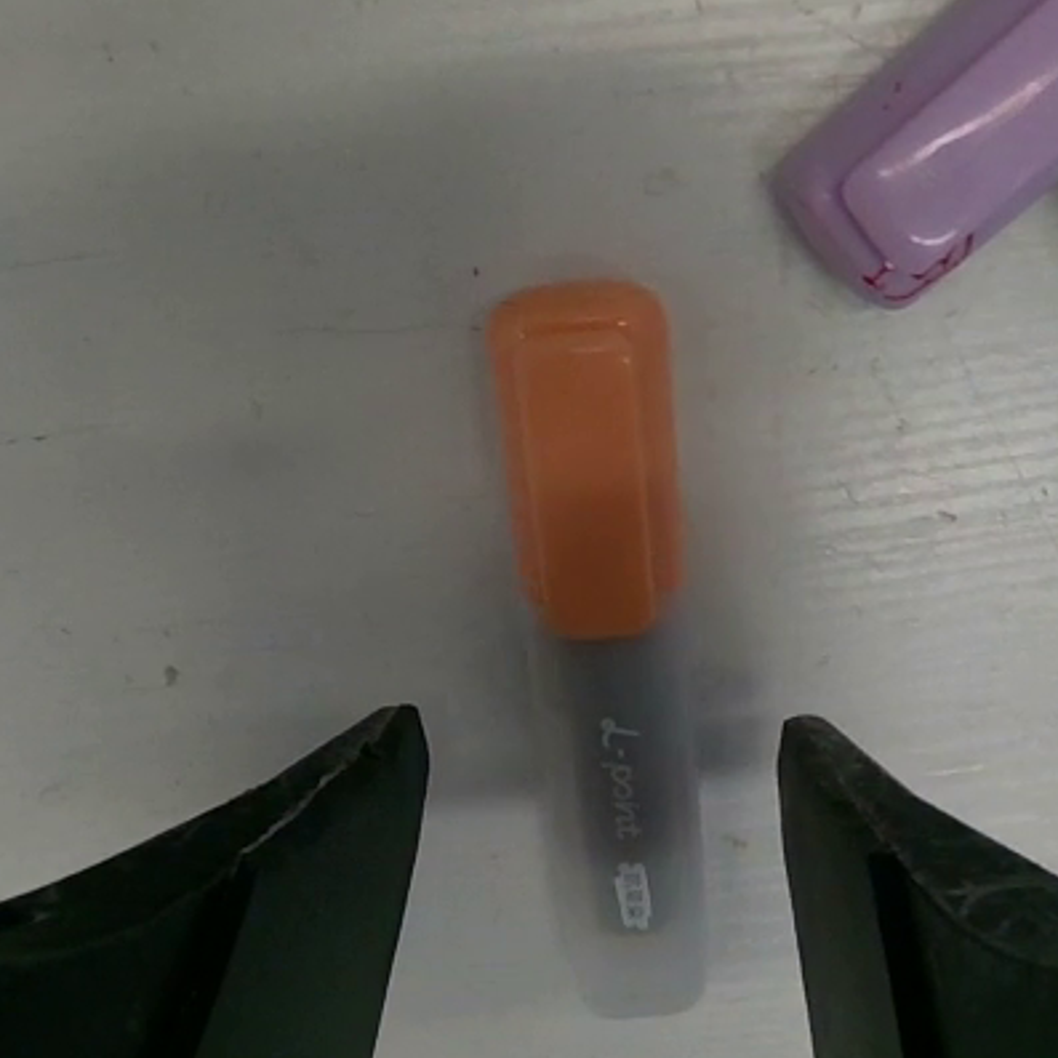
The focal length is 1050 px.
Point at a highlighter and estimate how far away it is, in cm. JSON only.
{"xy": [576, 347], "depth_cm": 12.8}
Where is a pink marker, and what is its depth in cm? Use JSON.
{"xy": [1024, 75], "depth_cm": 11.5}
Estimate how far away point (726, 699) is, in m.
0.17
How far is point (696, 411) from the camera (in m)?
0.15
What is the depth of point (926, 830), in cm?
9.7
